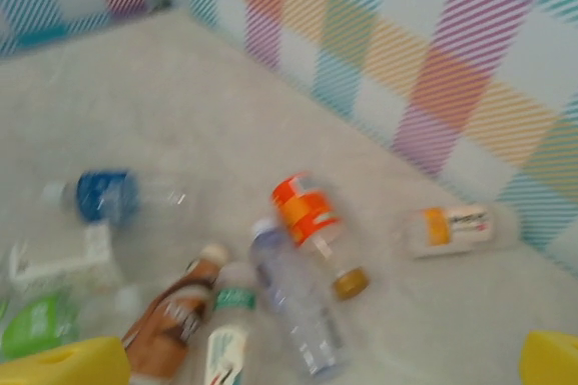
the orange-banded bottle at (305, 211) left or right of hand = Left.
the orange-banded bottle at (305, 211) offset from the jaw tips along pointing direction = 32.6 cm.
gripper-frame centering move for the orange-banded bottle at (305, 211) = Left: 1.5 cm, down: 12.7 cm.
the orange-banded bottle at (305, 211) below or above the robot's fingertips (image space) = Above.
